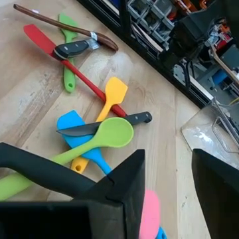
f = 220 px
**Question:** How far sideways, vertically and forward or back is the black-handled knife at (x=14, y=159) from the tool tip?
**Answer:** 128 mm left / 43 mm down / 67 mm forward

